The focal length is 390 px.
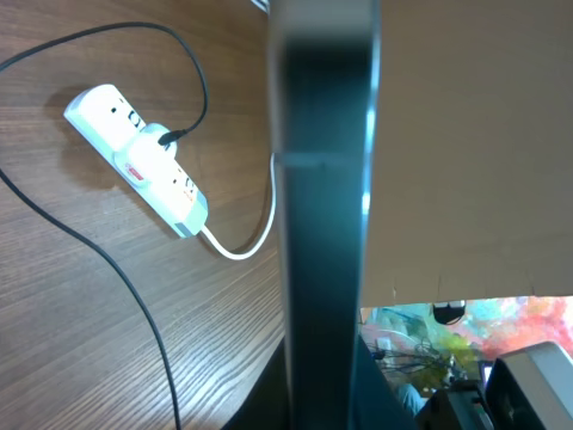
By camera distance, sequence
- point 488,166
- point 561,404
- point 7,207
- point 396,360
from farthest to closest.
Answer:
point 396,360
point 488,166
point 7,207
point 561,404

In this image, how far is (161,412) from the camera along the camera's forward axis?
47.2 centimetres

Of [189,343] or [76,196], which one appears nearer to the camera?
[76,196]

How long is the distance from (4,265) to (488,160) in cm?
83.5

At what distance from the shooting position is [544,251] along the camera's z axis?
79.7 centimetres

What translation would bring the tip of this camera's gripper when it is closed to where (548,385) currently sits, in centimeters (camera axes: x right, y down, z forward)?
(8.4, 2.6, 3.2)

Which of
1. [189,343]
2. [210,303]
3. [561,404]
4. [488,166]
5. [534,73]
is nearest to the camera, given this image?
[561,404]

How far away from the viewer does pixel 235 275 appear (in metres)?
0.625

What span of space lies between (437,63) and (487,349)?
6.602ft

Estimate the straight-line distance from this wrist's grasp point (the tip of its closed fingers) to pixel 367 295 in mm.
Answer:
966

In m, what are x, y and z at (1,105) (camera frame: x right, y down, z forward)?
(-0.256, -0.099, 0.376)

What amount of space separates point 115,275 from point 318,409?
1.406 ft

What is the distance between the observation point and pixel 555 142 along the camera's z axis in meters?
0.741

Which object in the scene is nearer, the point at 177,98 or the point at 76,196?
the point at 76,196

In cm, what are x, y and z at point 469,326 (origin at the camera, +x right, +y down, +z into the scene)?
(112.5, 68.6, 226.4)

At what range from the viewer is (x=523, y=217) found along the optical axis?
800mm

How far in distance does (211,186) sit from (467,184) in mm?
572

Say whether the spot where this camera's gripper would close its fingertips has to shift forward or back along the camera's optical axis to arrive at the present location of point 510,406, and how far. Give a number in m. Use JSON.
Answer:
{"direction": "forward", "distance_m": 0.050}

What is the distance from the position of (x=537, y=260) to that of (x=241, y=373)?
2.216 feet

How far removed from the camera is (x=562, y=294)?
0.800m

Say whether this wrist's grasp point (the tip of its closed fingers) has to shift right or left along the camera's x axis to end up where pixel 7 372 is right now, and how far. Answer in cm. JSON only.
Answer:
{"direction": "left", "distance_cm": 24.3}

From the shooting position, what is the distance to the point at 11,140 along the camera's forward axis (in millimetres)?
378

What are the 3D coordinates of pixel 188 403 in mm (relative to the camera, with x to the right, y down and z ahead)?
(-124, 241, 507)

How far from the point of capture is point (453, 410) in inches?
7.01

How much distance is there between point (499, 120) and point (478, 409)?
759 mm

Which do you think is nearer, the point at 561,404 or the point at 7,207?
the point at 561,404

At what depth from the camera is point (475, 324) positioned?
7.383 feet
